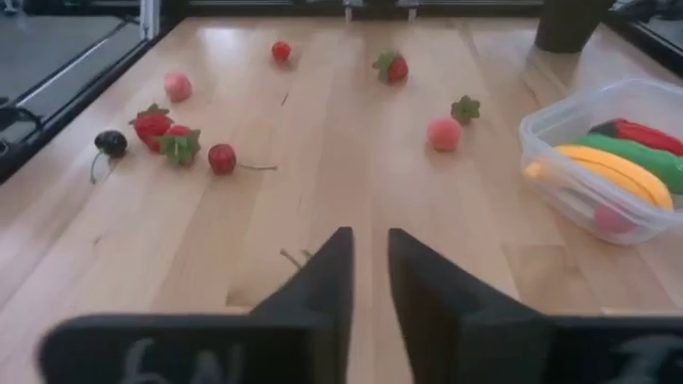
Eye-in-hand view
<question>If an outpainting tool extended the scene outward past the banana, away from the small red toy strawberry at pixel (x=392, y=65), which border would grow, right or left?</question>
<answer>Right.</answer>
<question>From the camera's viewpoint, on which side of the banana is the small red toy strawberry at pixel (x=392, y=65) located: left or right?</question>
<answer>Left.</answer>
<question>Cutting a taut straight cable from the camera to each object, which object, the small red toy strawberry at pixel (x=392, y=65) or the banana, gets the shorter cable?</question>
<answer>The banana.</answer>
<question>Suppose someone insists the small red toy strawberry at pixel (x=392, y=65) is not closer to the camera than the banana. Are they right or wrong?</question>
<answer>Right.</answer>
